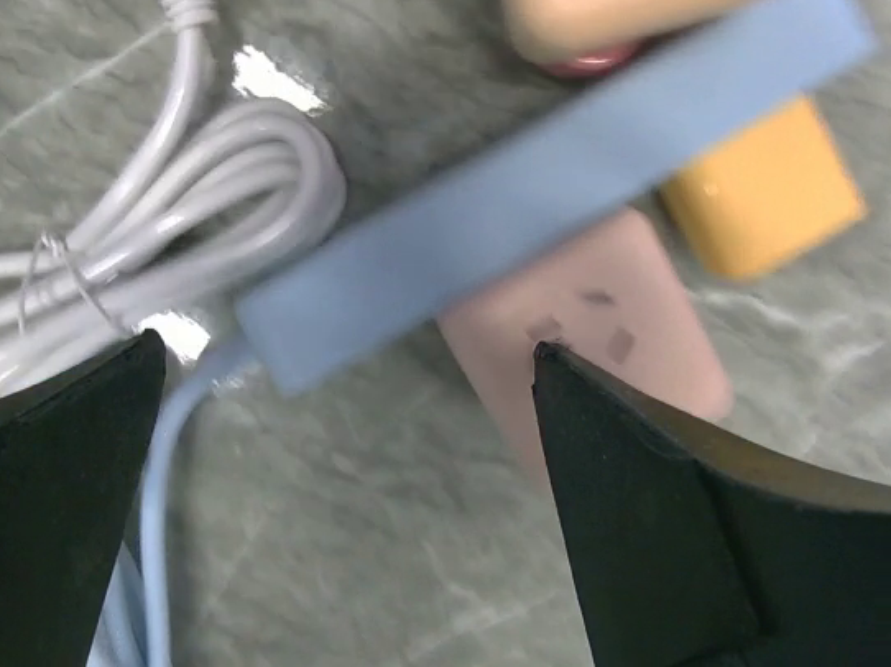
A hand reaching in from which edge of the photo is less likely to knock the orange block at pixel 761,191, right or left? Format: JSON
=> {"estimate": "left"}
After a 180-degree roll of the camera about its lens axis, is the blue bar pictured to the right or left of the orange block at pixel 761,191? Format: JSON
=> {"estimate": "right"}
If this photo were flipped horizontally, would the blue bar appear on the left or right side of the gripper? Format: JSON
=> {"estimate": "left"}
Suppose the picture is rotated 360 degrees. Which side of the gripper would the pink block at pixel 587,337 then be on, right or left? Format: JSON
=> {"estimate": "right"}
